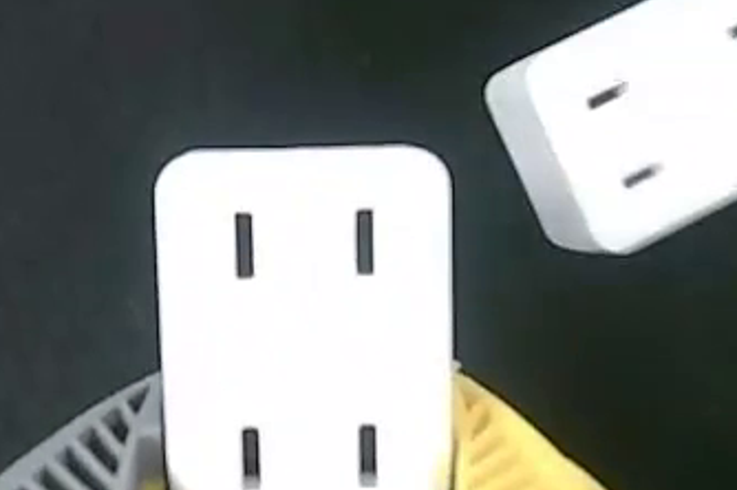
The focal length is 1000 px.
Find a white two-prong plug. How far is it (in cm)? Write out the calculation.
Location: (303, 257)
Edge pixels: (163, 406), (448, 400)
Apparent size = √((448 - 163)² + (406 - 400)²) = 285 px
True size ≈ 3.2 cm
Depth = focal length × true size / apparent size = 1000 × 3.2 / 285 = 11.2 cm
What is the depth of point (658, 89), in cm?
13.9
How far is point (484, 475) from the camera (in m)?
0.108
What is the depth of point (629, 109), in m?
0.139
